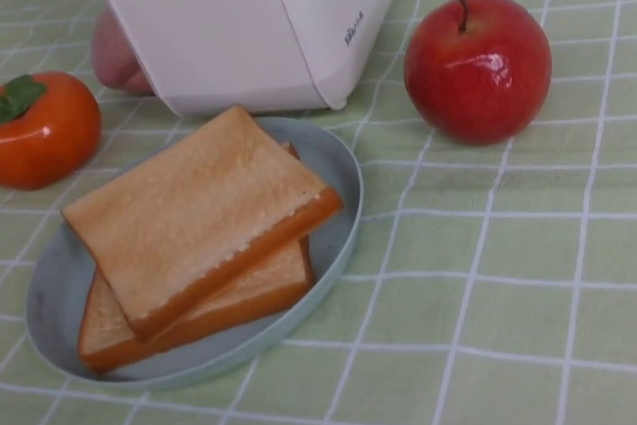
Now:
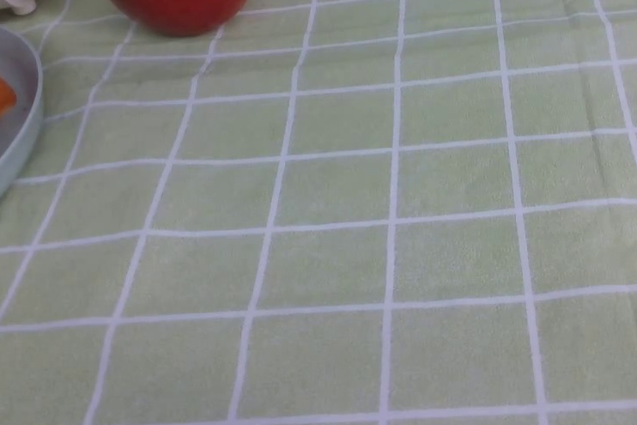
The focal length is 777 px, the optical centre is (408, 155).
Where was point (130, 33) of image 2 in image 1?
[429, 137]
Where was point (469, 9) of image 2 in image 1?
out of view
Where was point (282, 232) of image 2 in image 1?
[580, 366]
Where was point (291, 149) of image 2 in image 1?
[584, 276]
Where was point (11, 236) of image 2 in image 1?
[338, 332]
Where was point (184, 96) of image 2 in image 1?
[481, 208]
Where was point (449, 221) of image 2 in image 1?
out of view
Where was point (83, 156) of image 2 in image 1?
[394, 260]
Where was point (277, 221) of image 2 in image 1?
[575, 354]
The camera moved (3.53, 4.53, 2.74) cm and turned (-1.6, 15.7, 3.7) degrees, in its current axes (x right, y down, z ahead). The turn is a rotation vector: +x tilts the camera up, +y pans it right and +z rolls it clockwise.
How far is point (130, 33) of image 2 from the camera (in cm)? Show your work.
Match in image 1: (429, 137)
Lens distortion: small
Without the rotation = (429, 137) rotated by (1.6, -15.7, -3.7) degrees = (210, 120)
Parallax in y = 120 - 33 = 87 px
Pixels from centre = 120 - 155 = -35 px
Depth = (focal length · move down - pixels from centre · move ahead) / parallax = (777 · 4.53 - (-35) · 2.74) / 87 = (3519.81 - (-95.9)) / 87 = 3615.71 / 87 = 41.6 cm
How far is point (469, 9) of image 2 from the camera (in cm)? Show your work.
Match in image 1: out of view, so can't triangulate
Depth by eye ≈ 39.3 cm
